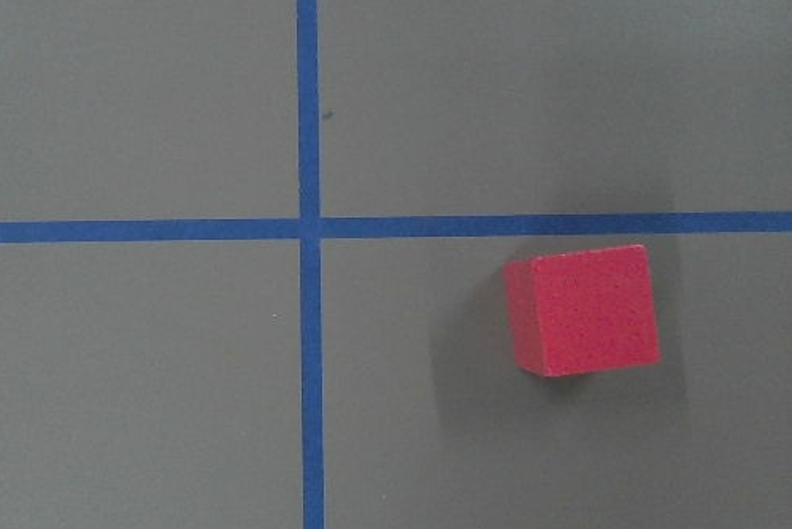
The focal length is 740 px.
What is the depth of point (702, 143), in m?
0.362
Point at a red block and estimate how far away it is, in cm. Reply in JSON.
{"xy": [581, 307], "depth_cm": 31.1}
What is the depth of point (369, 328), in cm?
36.0
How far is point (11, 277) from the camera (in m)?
0.361
